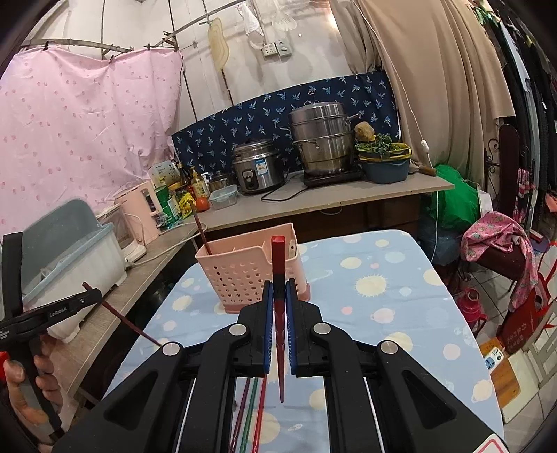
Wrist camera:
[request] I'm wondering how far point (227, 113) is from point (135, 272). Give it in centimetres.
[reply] 105.0 centimetres.
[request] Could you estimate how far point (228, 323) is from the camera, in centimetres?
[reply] 40.5 centimetres.
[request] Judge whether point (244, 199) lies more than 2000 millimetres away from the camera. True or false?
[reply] False.
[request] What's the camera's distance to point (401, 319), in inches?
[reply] 11.6 inches.
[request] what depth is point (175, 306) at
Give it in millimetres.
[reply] 494 millimetres.
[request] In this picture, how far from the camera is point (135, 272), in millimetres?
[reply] 584 millimetres.
